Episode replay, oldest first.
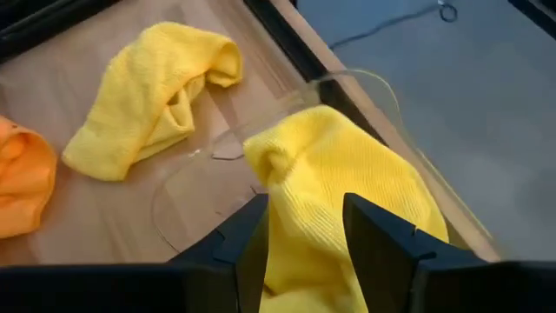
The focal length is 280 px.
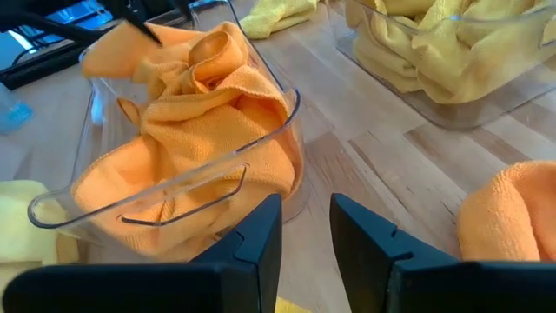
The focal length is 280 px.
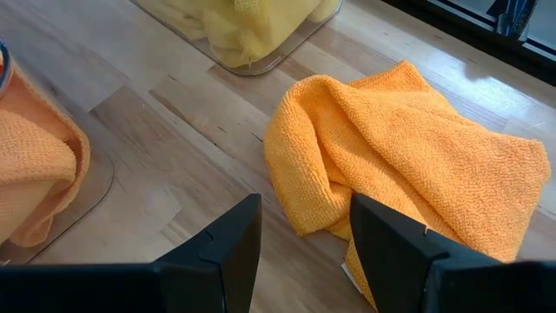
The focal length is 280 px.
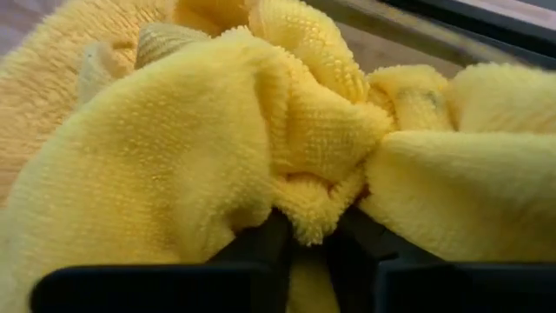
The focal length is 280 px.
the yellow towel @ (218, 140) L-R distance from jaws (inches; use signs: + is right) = -1.0
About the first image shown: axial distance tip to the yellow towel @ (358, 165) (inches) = 2.9
